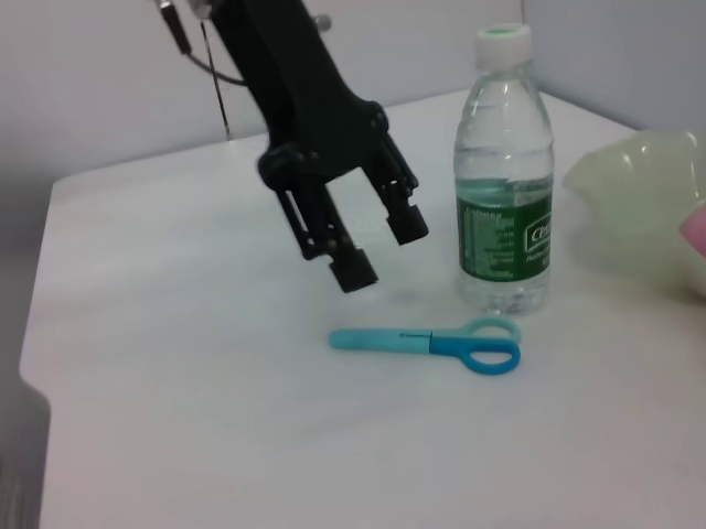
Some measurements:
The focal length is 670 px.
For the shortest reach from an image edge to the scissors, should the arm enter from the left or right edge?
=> Right
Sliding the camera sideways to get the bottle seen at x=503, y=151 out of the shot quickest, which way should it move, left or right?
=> Left
